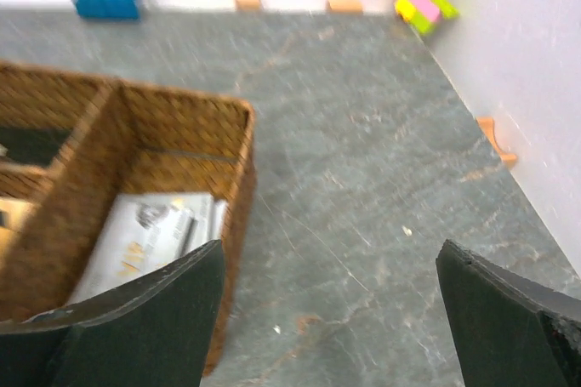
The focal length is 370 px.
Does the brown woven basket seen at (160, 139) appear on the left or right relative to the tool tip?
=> left
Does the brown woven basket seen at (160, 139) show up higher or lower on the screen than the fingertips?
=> higher
